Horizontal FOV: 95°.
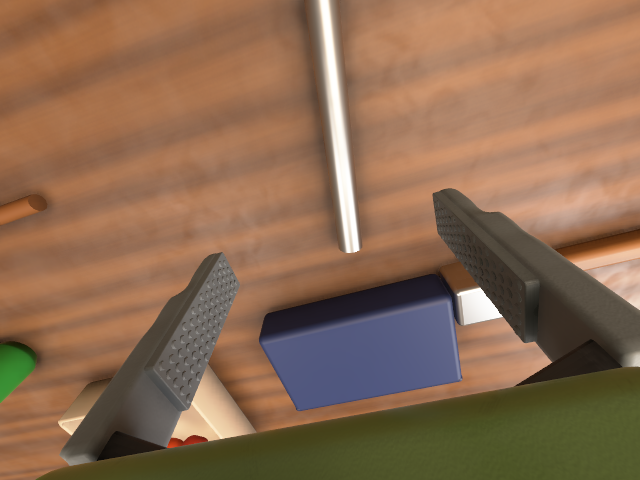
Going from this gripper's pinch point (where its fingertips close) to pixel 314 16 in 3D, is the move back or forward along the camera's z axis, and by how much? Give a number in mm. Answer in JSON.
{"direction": "forward", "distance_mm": 68}

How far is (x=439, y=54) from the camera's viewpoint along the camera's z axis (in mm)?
244

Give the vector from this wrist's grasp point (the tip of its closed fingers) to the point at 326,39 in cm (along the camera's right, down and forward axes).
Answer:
(0.1, -15.1, 7.3)

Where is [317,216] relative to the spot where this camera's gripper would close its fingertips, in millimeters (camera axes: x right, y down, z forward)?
(-7, -27, 167)

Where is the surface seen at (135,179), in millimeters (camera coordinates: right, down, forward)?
(-186, -61, 296)

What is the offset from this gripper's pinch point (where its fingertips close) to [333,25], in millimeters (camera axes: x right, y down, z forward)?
(6, -160, 70)

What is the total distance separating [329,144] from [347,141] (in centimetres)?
1.6

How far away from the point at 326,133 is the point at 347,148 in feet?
0.073

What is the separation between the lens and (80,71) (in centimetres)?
25.2

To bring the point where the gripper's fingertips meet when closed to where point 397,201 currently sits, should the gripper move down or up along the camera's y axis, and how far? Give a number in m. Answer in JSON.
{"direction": "up", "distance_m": 0.041}

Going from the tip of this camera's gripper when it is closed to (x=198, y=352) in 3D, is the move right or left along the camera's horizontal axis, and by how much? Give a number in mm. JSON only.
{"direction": "left", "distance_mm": 50}

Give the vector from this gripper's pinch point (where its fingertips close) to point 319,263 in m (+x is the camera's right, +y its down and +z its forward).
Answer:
(-0.005, 0.026, 0.195)

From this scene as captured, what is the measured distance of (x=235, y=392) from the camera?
452mm

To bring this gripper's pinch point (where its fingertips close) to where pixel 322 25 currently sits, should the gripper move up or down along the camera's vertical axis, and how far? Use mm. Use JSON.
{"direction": "up", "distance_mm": 159}

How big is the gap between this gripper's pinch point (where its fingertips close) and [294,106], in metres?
0.171

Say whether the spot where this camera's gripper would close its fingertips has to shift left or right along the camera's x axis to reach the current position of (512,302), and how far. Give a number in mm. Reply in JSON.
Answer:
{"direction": "right", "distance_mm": 50}

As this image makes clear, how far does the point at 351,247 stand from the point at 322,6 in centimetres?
20.0

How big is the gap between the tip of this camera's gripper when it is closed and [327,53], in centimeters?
16.3

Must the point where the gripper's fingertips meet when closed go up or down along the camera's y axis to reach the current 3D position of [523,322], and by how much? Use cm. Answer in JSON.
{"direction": "down", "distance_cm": 2.1}

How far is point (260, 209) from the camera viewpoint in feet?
1.017
